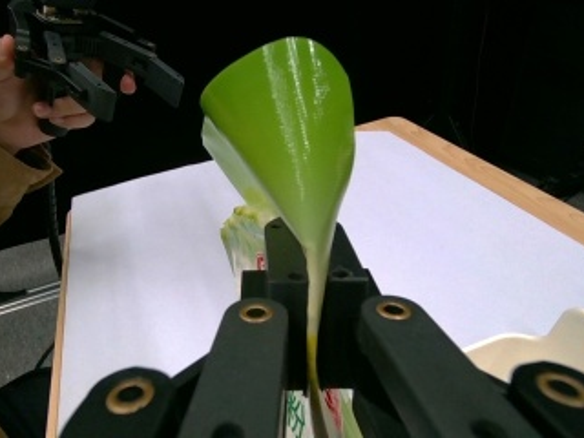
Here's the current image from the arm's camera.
how far away is the surface at (55, 68) from the camera in this shot
I need it in mm. Leave out the unit.
261
depth check: the surface at (73, 201) beyond the surface at (132, 342)?
Yes
How far apart are the surface at (73, 201) and the surface at (263, 37) in real space, point to point, in mm? Leave out the unit.
930
I'm wondering how far the surface at (13, 316) is from the surface at (55, 68). I need it in mm. Leave out the unit.
1380
Guess how far the surface at (11, 92) is from the lens. I need it in mm. Leave out the unit.
313
How much distance lies between the surface at (132, 342) and the surface at (70, 365), point to point, in mm? Leave out the unit.
55
